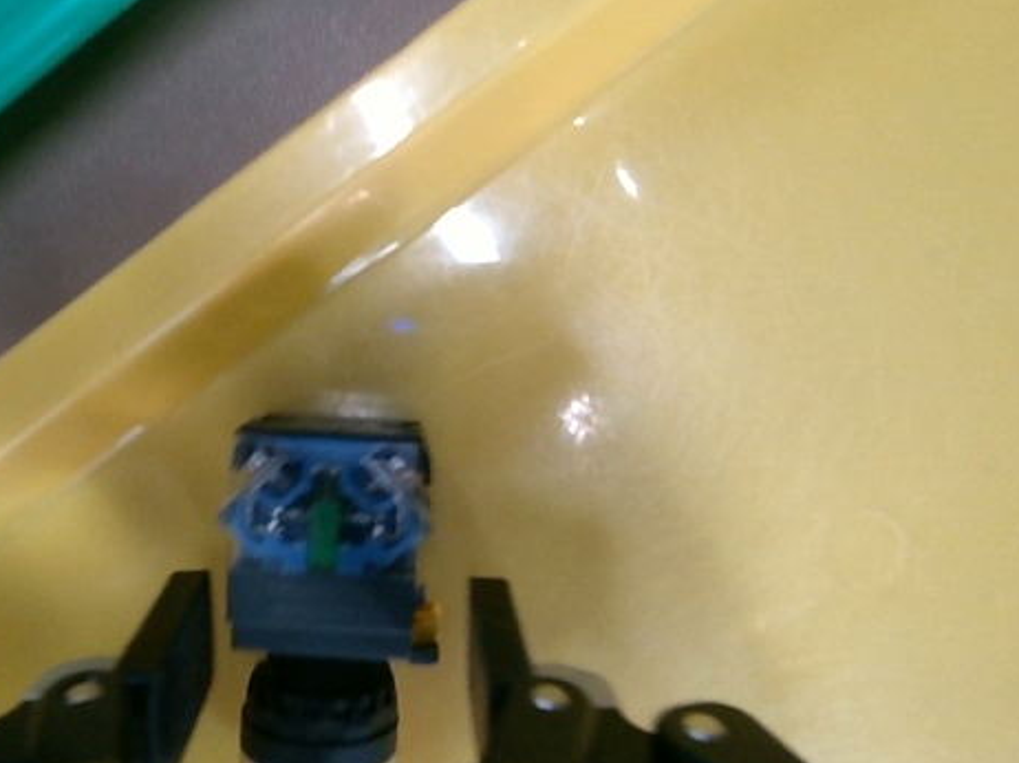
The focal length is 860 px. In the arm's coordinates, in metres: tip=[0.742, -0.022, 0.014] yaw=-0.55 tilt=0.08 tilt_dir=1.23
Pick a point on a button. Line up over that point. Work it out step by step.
Button: pixel (325, 534)
Where the gripper would land: (344, 624)
Error right in the picture: about -0.002 m
Error up in the picture: about 0.024 m
Picture right, in the arm's axes = (cos(yaw), sin(yaw)) = (cos(-0.55), sin(-0.55)) = (0.853, -0.523)
Picture up, in the arm's axes = (-sin(yaw), cos(yaw)) = (0.523, 0.853)
Move = error right * picture right + error up * picture up = -0.002 * (0.853, -0.523) + 0.024 * (0.523, 0.853) = (0.011, 0.022) m
New position = tip + move = (0.742, -0.022) + (0.011, 0.022) = (0.753, 0.000) m
Length of the move = sqrt(0.011^2 + 0.022^2) = 0.025 m
Lined up to begin with (within 0.02 m)? 0.025 >= 0.02, so no
